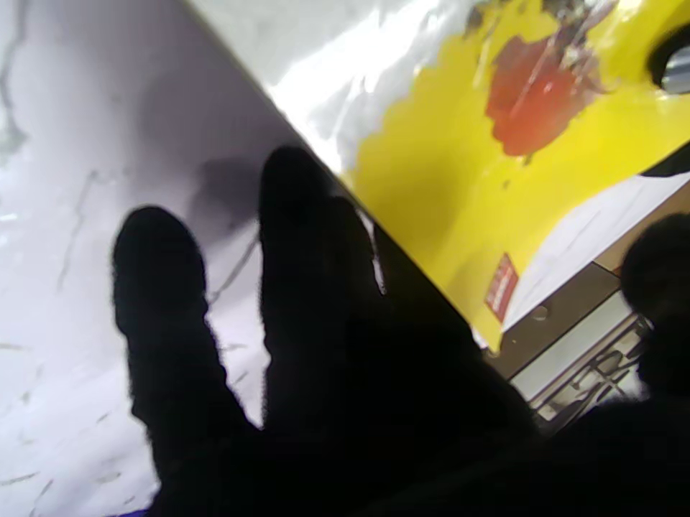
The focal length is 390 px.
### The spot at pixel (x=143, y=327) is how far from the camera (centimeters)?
About 8.2 cm

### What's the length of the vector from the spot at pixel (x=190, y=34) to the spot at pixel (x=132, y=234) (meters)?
About 0.044 m

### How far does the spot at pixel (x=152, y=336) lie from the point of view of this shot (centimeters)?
About 8.1 cm

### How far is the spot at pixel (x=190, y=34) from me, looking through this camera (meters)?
About 0.084 m

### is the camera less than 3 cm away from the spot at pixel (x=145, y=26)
No

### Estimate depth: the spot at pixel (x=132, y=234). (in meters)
About 0.086 m

